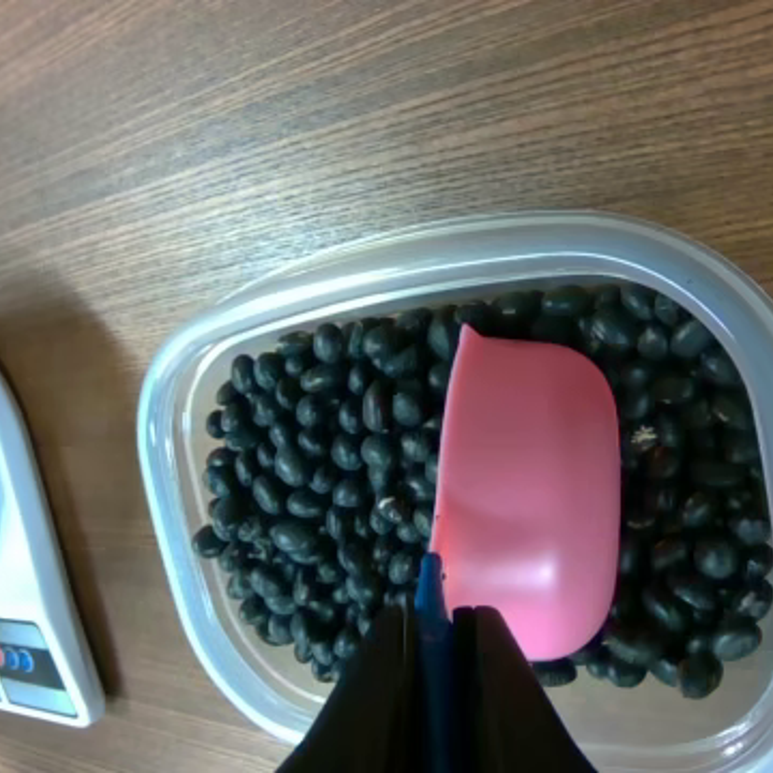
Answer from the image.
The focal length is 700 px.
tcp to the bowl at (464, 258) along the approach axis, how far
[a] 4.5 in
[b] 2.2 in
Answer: [b] 2.2 in
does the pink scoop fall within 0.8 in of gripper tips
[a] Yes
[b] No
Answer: [b] No
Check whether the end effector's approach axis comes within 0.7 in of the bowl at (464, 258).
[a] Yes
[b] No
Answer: [b] No
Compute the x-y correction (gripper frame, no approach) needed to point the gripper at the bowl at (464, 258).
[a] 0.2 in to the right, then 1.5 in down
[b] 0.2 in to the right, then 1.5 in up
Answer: [b] 0.2 in to the right, then 1.5 in up
